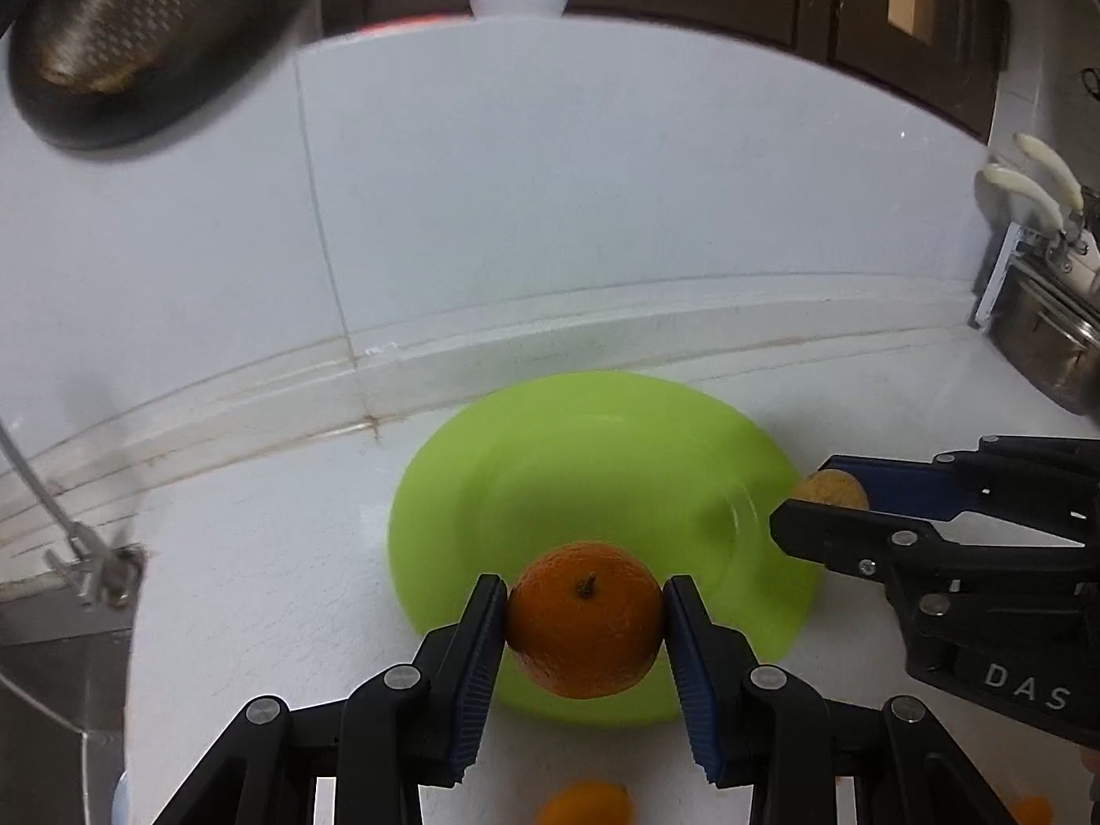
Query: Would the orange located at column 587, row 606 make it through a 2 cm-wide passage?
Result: No.
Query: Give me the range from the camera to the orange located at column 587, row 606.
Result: 9.9 cm.
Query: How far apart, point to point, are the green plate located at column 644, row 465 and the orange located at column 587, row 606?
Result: 18.1 cm.
